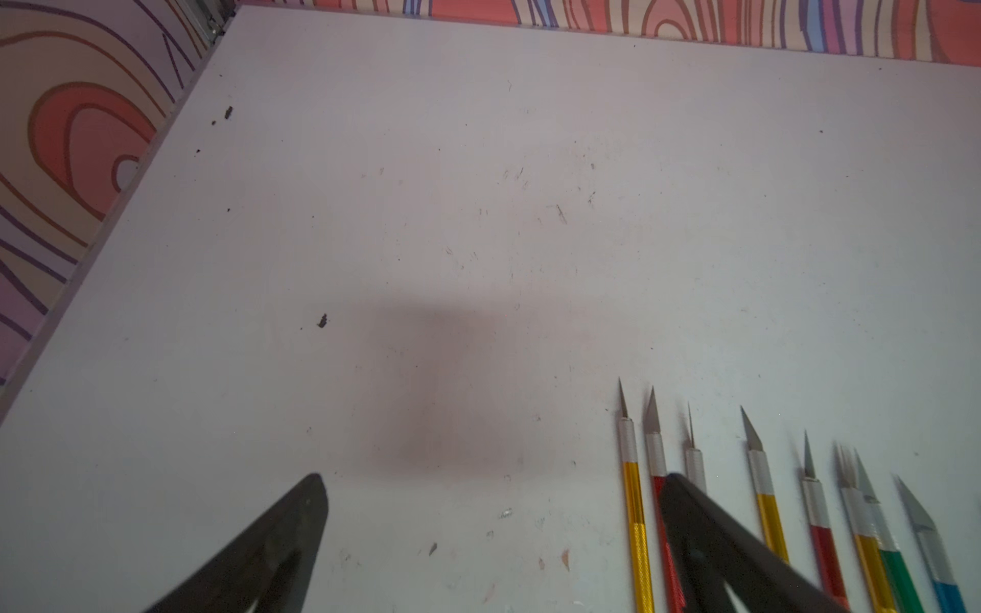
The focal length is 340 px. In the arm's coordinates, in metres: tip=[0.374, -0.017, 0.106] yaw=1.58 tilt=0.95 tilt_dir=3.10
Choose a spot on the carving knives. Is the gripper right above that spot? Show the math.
Carving knives: pixel (764, 493)
Spot straight below the gripper: (482, 492)
Offset right in the image: about 0.147 m
Offset up in the image: about -0.001 m
Image right, in the arm's axes = (cos(yaw), sin(yaw)) = (cos(1.58), sin(1.58)) = (-0.009, 1.000)
Image up, in the arm's axes = (-sin(yaw), cos(yaw)) = (-1.000, -0.009)
Move = offset right * image right + offset up * image up = 0.147 * (-0.009, 1.000) + (-0.001) * (-1.000, -0.009) = (0.000, 0.147) m
Target = tip + move = (0.374, -0.017) + (0.000, 0.147) = (0.374, 0.130) m
Distance to move = sqrt(0.000^2 + 0.147^2) = 0.147 m
Lined up (within 0.02 m)? 0.147 >= 0.02, so no
